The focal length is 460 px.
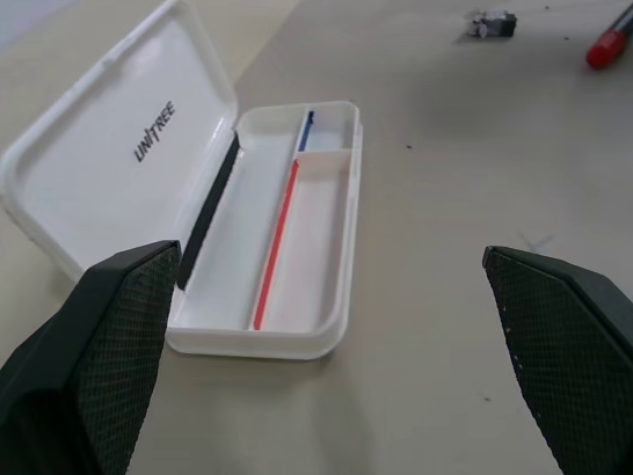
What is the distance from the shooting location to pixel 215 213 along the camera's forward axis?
272mm

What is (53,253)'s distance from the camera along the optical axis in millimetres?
161

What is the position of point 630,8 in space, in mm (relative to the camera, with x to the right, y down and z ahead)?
(240, -175, 352)

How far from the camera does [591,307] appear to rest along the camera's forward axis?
2.79 inches

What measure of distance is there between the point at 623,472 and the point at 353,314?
13.9cm

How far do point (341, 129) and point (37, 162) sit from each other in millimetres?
199

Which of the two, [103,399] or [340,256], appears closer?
[103,399]

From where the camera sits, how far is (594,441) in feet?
0.226

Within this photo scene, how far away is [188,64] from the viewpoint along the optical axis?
0.842ft

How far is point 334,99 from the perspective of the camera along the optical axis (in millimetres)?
350

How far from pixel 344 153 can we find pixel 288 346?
0.436 feet

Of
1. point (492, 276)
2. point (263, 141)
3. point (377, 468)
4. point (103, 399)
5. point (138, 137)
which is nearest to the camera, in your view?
point (103, 399)

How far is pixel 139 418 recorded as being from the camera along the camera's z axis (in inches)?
3.02

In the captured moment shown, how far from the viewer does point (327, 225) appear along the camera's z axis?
0.247 m

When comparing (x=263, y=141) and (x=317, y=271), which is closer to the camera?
(x=317, y=271)

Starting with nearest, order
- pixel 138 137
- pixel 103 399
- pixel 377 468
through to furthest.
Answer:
pixel 103 399 → pixel 377 468 → pixel 138 137

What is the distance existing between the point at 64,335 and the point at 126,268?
1.7 cm

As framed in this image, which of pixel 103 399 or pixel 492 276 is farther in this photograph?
pixel 492 276

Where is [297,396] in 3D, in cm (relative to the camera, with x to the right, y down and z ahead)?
(-0.8, 6.2, 17.9)

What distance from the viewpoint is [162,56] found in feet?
0.765

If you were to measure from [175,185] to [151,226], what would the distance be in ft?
0.102

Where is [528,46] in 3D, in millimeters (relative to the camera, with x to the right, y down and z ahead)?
(166, -150, 360)
